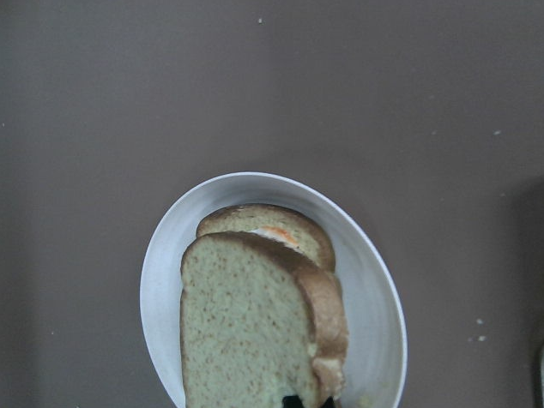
- Tell me the distance from the viewpoint to point (438, 293). [centimetres]
- Looks like 23.4cm.
- Report the depth value at point (134, 298). [centimetres]
- It's 35.7cm away.
- Identify the one closer to the camera: point (291, 108) or point (473, 80).
- That's point (473, 80).
- in the picture how much farther away point (400, 111) is than point (320, 332)
[centimetres]
- Estimated 8.5cm.
- What's the range from the camera to point (385, 72), in centimetres?
- The depth is 24.0cm.
- how far apart point (134, 298) and point (473, 80)
[centimetres]
- Around 31.3cm.
